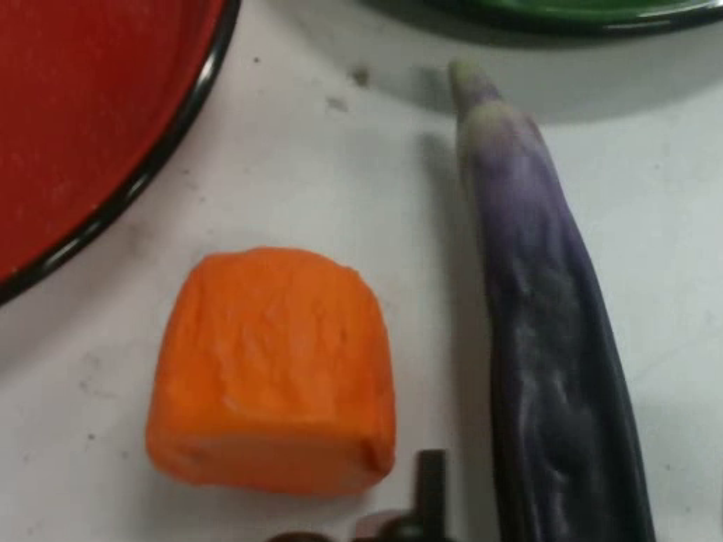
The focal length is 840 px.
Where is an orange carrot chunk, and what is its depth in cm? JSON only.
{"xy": [269, 373], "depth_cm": 19.1}
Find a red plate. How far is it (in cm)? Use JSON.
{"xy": [81, 125], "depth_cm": 26.2}
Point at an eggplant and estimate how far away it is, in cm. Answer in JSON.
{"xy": [547, 338], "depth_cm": 21.1}
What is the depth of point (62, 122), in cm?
26.2
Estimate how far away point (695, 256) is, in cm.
24.7
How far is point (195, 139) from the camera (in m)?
0.26
